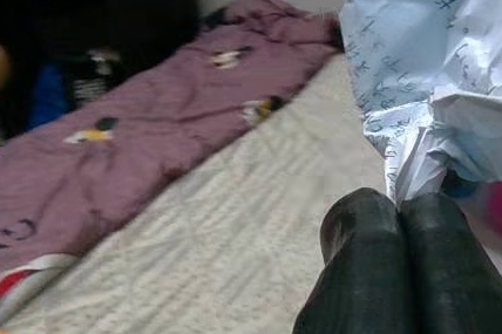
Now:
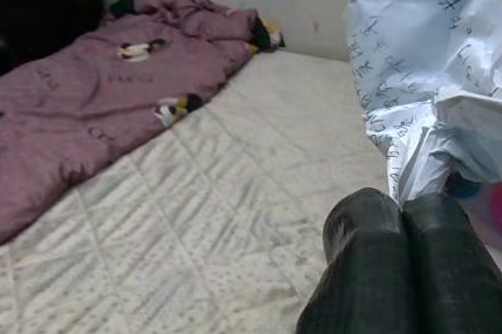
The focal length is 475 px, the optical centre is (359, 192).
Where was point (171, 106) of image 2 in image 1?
[256, 107]
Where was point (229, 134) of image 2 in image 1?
[307, 132]
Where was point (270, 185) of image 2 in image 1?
[343, 180]
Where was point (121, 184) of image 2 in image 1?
[212, 179]
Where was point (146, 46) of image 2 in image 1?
[235, 53]
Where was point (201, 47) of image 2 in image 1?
[283, 51]
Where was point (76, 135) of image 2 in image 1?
[175, 136]
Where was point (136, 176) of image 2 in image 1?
[225, 172]
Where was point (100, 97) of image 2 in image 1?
[195, 102]
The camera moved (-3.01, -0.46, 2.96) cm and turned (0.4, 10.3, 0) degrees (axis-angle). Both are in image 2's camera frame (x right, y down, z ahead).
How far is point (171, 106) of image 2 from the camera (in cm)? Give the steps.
In image 1: (256, 107)
Lens distortion: small
Without the rotation = (256, 107) rotated by (-0.4, -10.3, 0) degrees = (162, 106)
Parallax in x = 162 − 171 = -9 px, too small to triangulate
Depth by eye ≈ 94.1 cm
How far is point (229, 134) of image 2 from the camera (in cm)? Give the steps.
In image 1: (307, 132)
Lens distortion: small
Without the rotation = (307, 132) rotated by (-0.4, -10.3, 0) degrees = (218, 133)
Parallax in x = 218 − 229 = -11 px
Pixels from centre = 218 − 359 = -141 px
Depth = (focal length × move right − pixels from centre × move ahead) / parallax = (475 × (-3.01) − (-141) × 2.96) / (-11) = (-1429.75 − (-417.36)) / (-11) = -1012.39 / (-11) = 92.0 cm
